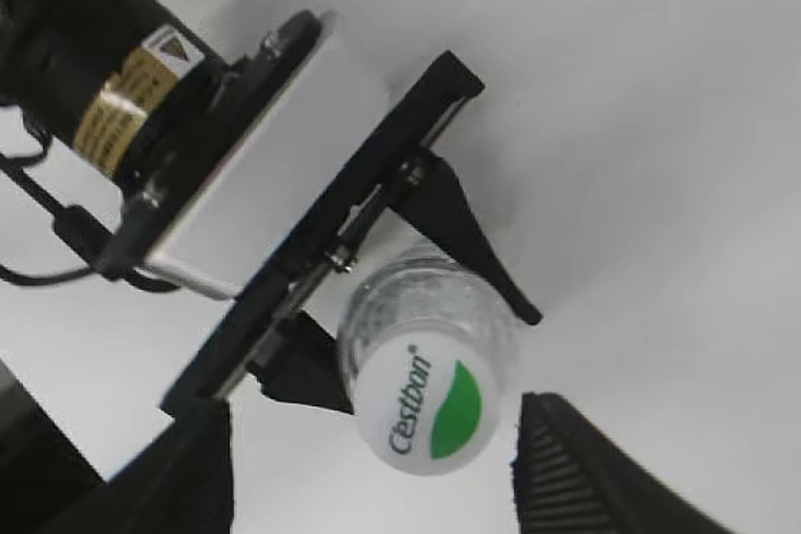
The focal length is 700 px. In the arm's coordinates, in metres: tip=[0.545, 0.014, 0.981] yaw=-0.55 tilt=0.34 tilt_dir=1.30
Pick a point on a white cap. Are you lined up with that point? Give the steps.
White cap: pixel (425, 391)
Where the gripper would land: (388, 410)
Gap right in the picture ≈ 0.008 m
Gap up in the picture ≈ 0.004 m
Picture right, in the arm's axes = (cos(yaw), sin(yaw)) = (cos(-0.55), sin(-0.55)) = (0.853, -0.523)
Picture up, in the arm's axes = (-sin(yaw), cos(yaw)) = (0.523, 0.853)
Move = gap right * picture right + gap up * picture up = 0.008 * (0.853, -0.523) + 0.004 * (0.523, 0.853) = (0.009, -0.001) m
Target = tip + move = (0.545, 0.014) + (0.009, -0.001) = (0.554, 0.013) m
Distance to move = sqrt(0.009^2 + (-0.001)^2) = 0.009 m
Lined up (within 0.02 m)? 0.009 < 0.02, so yes
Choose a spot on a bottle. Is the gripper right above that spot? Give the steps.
Bottle: pixel (428, 330)
Where the gripper would land: (388, 410)
Gap right in the picture ≈ 0.008 m
Gap up in the picture ≈ 0.017 m
Picture right, in the arm's axes = (cos(yaw), sin(yaw)) = (cos(-0.55), sin(-0.55)) = (0.853, -0.523)
Picture up, in the arm's axes = (-sin(yaw), cos(yaw)) = (0.523, 0.853)
Move = gap right * picture right + gap up * picture up = 0.008 * (0.853, -0.523) + 0.017 * (0.523, 0.853) = (0.016, 0.010) m
Target = tip + move = (0.545, 0.014) + (0.016, 0.010) = (0.561, 0.024) m
Distance to move = sqrt(0.016^2 + 0.010^2) = 0.019 m
Lined up (within 0.02 m)? 0.019 < 0.02, so yes
